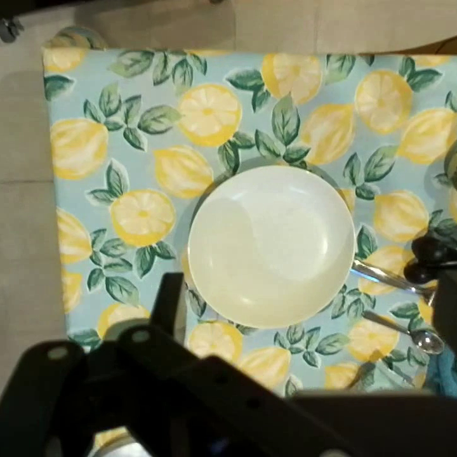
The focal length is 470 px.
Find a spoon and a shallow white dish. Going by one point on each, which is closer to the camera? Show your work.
Spoon: pixel (429, 344), depth ≈ 67.7 cm
Shallow white dish: pixel (271, 235), depth ≈ 60.8 cm
Compare the depths: 60.8 < 67.7
Closer: shallow white dish
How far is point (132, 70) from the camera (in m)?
0.543
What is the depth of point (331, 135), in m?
0.591
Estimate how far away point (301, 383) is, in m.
0.680
